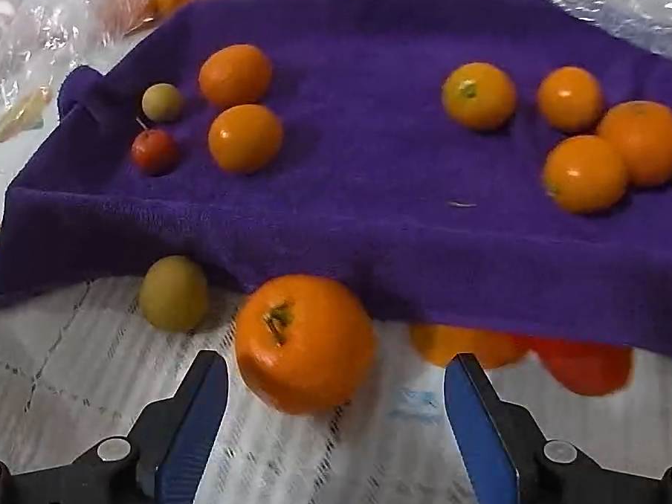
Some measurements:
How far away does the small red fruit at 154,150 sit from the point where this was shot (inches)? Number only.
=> 8.4
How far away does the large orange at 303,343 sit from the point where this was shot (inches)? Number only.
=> 4.8
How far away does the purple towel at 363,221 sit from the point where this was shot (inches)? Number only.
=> 5.5
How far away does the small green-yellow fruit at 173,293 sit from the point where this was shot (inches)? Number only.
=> 6.1
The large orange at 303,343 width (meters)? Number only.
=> 0.042
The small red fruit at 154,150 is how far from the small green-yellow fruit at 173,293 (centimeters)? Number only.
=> 9.2
